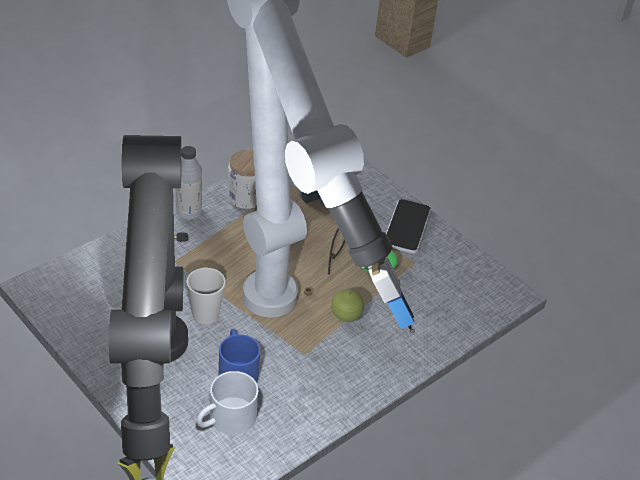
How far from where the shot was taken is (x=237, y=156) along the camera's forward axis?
2345 mm

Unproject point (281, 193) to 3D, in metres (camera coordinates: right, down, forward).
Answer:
(-0.071, -0.086, 1.983)

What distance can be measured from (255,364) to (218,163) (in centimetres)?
187.0

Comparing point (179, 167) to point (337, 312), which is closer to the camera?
point (179, 167)

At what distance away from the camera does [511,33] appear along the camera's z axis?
4.545 meters

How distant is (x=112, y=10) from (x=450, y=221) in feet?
5.730

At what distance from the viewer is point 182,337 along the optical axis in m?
2.054

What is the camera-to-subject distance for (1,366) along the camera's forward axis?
304.0cm

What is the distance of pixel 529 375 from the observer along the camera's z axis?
3.176 metres

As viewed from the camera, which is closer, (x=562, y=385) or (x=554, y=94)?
(x=562, y=385)

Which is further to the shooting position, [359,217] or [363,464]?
[363,464]

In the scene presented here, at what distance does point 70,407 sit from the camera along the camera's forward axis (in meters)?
2.957

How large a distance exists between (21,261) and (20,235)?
11.9 cm

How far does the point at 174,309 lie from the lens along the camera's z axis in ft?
6.444

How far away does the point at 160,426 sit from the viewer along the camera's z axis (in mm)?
1661

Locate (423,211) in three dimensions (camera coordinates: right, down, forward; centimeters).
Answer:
(23.2, -6.4, 241.7)

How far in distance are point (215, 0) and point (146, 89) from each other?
0.699 meters
